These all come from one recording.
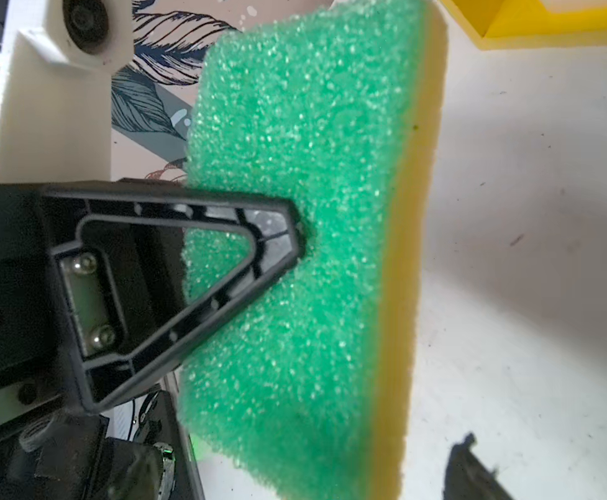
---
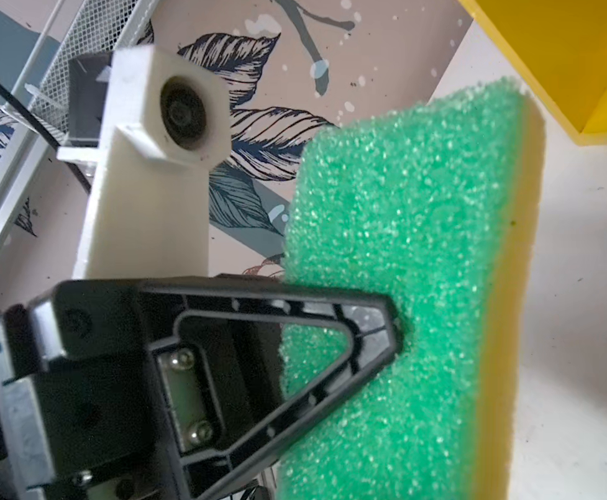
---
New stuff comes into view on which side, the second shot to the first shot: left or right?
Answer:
right
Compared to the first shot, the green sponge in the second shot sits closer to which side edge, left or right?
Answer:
right
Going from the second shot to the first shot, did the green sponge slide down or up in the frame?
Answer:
up
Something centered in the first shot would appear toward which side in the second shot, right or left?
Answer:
right
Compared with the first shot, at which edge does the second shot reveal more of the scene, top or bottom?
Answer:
top
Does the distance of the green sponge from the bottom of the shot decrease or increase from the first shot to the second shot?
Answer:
decrease
